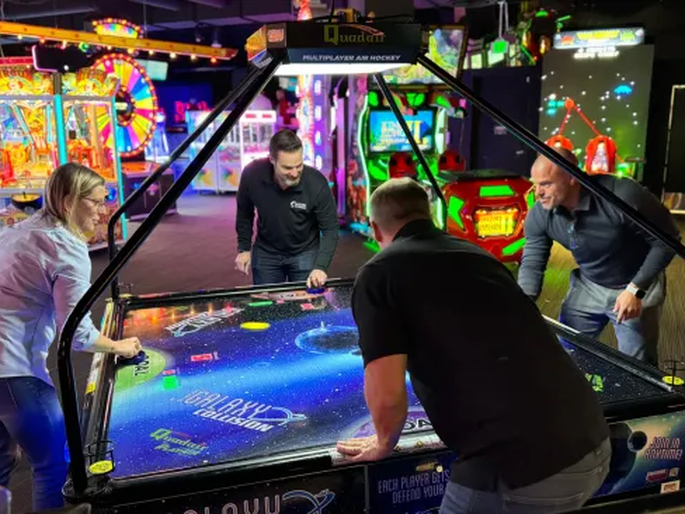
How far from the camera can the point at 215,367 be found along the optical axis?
7.56ft

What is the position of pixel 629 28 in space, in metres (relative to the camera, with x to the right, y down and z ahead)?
(4.19, -3.33, 9.48)

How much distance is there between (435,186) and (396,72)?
14.2ft

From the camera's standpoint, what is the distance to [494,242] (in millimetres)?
6263

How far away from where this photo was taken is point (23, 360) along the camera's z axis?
6.61 feet

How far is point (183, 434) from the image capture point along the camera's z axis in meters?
1.79

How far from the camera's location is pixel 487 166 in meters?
11.4

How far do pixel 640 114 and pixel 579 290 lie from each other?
7877 millimetres

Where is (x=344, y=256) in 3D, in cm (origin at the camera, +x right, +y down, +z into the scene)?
(2, -1, 733)

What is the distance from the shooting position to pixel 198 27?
13265 mm

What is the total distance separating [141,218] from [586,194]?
335 inches

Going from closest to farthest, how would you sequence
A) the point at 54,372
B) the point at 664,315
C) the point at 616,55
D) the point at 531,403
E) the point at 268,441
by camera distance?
the point at 531,403 < the point at 268,441 < the point at 54,372 < the point at 664,315 < the point at 616,55

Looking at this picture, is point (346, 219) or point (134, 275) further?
point (346, 219)

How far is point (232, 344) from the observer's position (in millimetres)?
2544

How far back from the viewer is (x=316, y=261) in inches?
137

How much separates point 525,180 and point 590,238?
372 cm

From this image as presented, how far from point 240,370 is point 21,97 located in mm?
6540

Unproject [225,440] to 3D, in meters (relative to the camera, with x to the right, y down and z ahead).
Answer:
(-0.32, 0.50, 1.77)

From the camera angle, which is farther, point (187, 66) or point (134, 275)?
point (187, 66)

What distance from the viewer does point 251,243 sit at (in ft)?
12.3

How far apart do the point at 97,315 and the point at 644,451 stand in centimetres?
427

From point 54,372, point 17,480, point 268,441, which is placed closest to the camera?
point 268,441

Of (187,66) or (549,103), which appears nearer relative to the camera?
(549,103)
